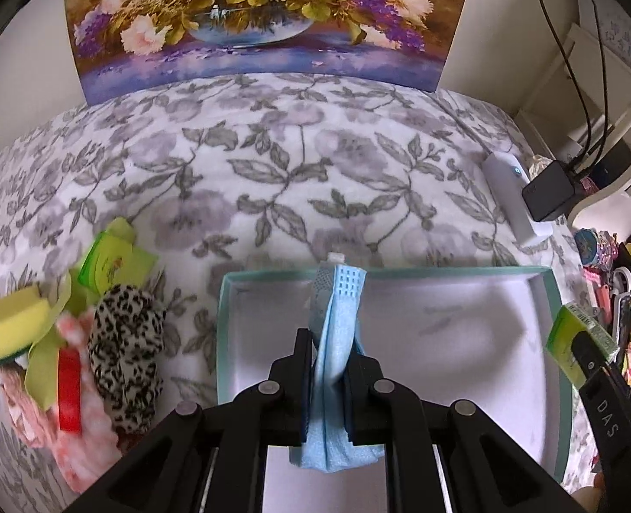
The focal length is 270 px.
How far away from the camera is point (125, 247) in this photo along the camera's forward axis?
164mm

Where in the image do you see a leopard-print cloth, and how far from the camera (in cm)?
(127, 356), 12.0 cm

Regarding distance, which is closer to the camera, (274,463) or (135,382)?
(135,382)

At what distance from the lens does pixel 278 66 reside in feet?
0.997

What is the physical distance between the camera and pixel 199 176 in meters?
0.222

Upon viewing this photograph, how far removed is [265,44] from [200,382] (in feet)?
1.287

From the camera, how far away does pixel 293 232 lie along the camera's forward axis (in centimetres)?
20.8

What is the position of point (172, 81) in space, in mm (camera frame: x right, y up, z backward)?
(-218, 268, -295)

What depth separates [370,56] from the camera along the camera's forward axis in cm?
29.0

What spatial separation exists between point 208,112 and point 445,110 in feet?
1.057

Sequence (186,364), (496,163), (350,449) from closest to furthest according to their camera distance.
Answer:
(350,449) → (186,364) → (496,163)

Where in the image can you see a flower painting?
[262, 22]

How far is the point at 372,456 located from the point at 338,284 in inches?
2.91

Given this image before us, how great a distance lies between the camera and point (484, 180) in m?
0.259

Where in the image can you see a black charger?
[550, 191]

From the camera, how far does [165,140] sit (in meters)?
0.229

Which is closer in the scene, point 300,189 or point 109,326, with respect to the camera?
point 109,326

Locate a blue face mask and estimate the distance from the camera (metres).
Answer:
(332, 360), 0.090 metres

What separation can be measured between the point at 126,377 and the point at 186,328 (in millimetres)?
62

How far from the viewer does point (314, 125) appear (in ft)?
0.851

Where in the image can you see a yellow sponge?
(15, 326)

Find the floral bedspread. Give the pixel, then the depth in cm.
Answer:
[279, 165], 23.4 cm

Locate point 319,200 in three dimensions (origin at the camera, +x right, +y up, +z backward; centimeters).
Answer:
(0.4, 4.7, -22.2)
